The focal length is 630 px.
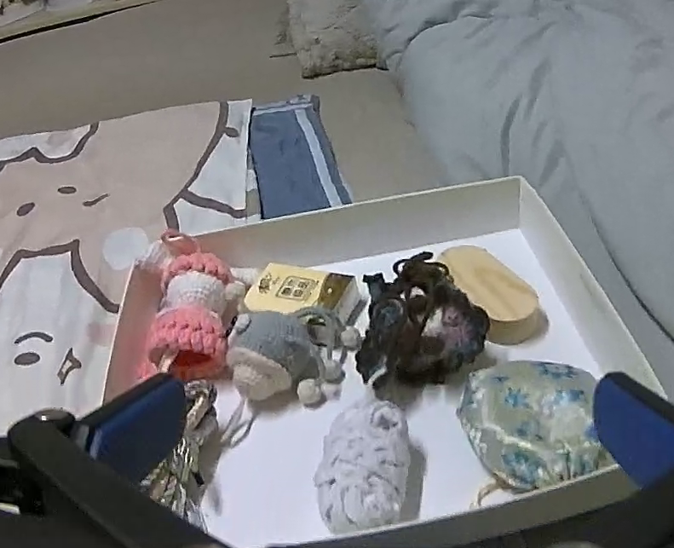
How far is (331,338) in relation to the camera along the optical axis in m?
0.419

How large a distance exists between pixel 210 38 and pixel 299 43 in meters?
0.224

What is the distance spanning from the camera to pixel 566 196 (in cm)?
44.7

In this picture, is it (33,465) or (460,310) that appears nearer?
(33,465)

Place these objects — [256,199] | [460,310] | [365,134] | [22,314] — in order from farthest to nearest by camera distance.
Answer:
[365,134] → [256,199] → [22,314] → [460,310]

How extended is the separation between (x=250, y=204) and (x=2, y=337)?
0.840 ft

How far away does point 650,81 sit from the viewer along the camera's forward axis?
0.419 m

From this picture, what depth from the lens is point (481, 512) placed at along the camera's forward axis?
0.283m

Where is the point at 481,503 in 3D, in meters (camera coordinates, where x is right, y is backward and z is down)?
(0.078, -0.330, 0.128)

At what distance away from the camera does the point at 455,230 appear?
1.659 feet

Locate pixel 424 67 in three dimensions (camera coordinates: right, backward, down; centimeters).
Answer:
(9.2, -64.8, -21.9)

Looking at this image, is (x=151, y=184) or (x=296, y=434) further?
(x=151, y=184)

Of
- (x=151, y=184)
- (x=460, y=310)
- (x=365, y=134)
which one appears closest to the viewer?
(x=460, y=310)

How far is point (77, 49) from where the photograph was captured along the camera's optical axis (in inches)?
40.35

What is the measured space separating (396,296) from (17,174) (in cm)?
53.4

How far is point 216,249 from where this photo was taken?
0.492 m

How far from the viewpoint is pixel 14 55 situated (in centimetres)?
106.0

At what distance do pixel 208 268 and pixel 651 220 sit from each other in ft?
0.992

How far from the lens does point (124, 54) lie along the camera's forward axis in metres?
0.985

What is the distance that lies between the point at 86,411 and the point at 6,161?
45.1cm

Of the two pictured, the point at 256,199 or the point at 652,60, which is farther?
the point at 256,199

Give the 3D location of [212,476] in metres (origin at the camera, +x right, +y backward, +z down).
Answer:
(-0.077, -0.370, 0.124)

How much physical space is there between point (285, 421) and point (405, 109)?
48.5 centimetres
